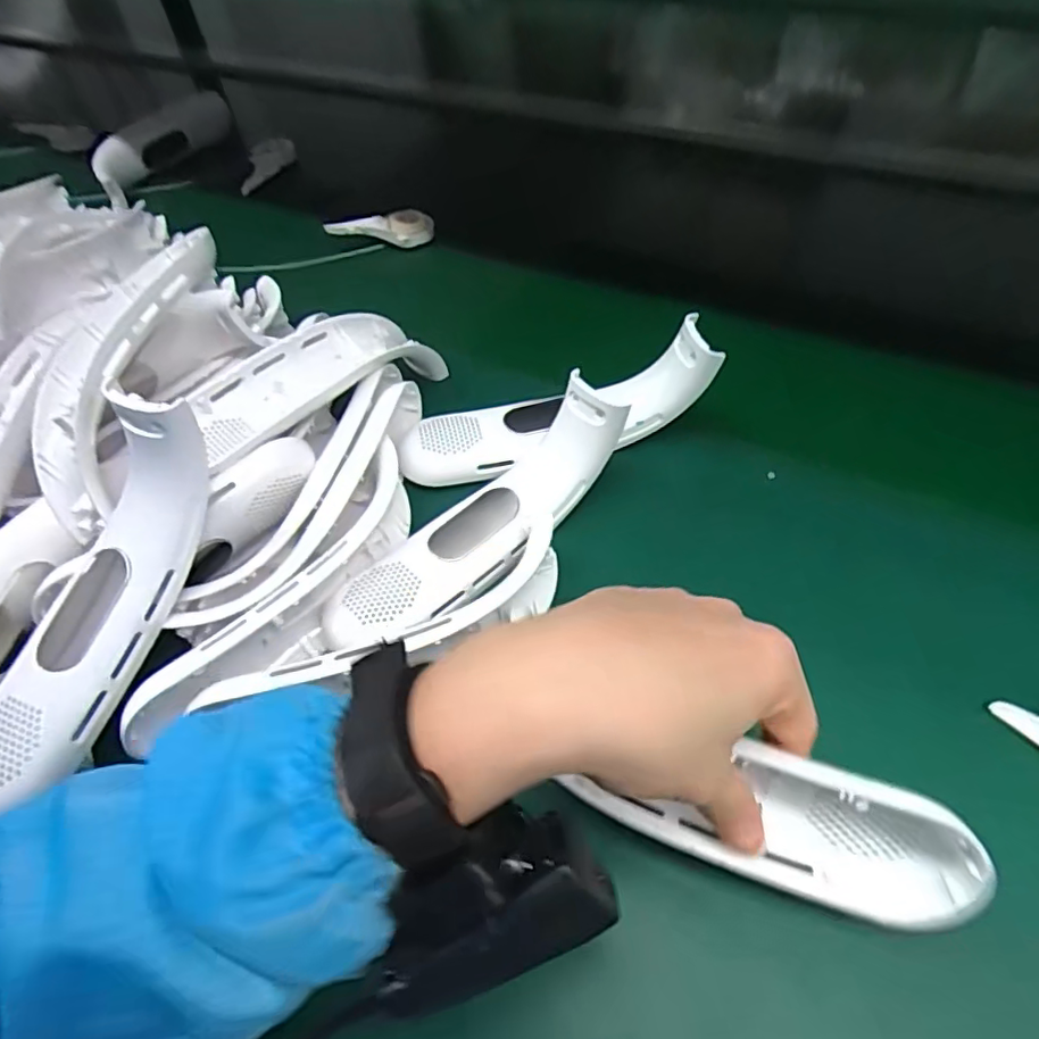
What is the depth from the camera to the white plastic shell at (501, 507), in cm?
35.4
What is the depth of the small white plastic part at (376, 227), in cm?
60.0
